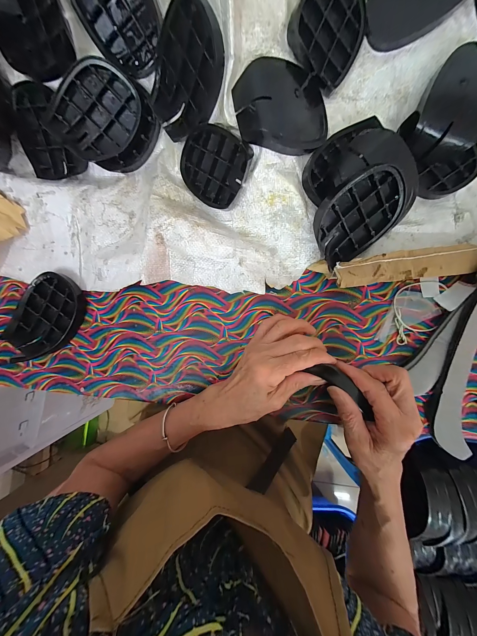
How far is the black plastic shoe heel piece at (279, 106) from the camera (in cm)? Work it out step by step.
Edge pixels: (279, 58), (279, 153)
Actual size ~ 11.6 cm
Apparent size = 153 - 58 = 95 px
Focal length ~ 220 px
Depth = focal length * actual size / apparent size = 220 * 11.6 / 95 = 26.9 cm
